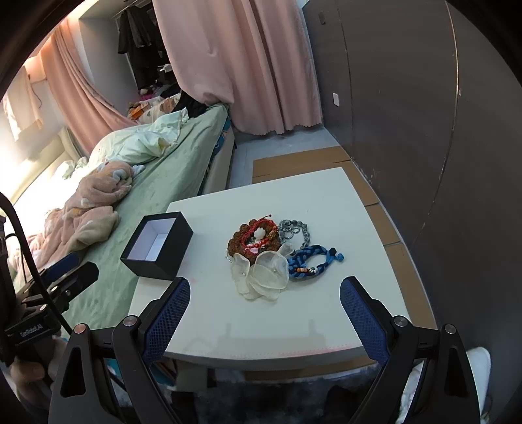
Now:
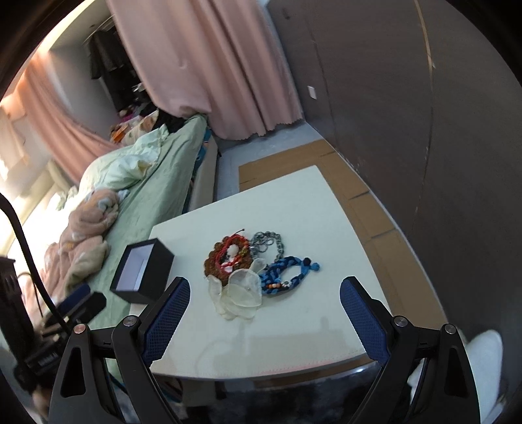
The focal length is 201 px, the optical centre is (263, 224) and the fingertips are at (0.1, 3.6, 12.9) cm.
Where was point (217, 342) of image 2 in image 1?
[237, 322]
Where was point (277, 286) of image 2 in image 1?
[304, 270]
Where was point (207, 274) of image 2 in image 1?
[232, 253]
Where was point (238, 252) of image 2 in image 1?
[266, 235]
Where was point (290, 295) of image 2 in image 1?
[314, 281]
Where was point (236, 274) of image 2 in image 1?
[263, 255]
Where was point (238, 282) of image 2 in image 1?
[264, 264]
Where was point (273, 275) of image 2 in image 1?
[299, 260]
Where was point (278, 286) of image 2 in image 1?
[305, 270]
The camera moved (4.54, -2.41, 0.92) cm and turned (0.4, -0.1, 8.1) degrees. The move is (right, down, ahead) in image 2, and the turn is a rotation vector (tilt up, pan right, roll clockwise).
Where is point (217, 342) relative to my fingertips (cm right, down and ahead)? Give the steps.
Same point in image 1: (237, 322)
Lens distortion: too large to triangulate
Depth ≈ 23.3 cm
Right of the camera ≈ -6.2 cm
Down from the camera ≈ 16.0 cm
From the fingertips = (right, down, depth) − fingertips = (-6.2, 16.0, 23.3) − (0.1, 3.6, 12.9) = (-6.3, 12.4, 10.4) cm
Is that point where the fingertips would close? no
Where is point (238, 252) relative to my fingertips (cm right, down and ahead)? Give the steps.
Same point in image 1: (266, 235)
Lens distortion: small
Without the rotation = (266, 235) rotated by (-0.4, 0.1, -8.1) degrees = (268, 236)
Shift in x = 268 − 238 = 30 px
Pixels from centre = 268 − 263 = 5 px
Depth = (focal length × move right − pixels from centre × move ahead) / shift = (201 × 4.54 − 5 × 0.92) / 30 = (912.54 − 4.6) / 30 = 907.94 / 30 = 30.3 cm
Right of the camera = (x − centre x) × depth / focal length = (238 − 263) × 30.3 / 201 = -3.8 cm
Down from the camera = (y − centre y) × depth / focal length = (252 − 224) × 30.3 / 201 = 4.2 cm
From the fingertips = (right, down, depth) − fingertips = (-3.8, 4.2, 30.3) − (0.1, 3.6, 12.9) = (-3.9, 0.6, 17.4) cm
Is that point where the fingertips would close? no
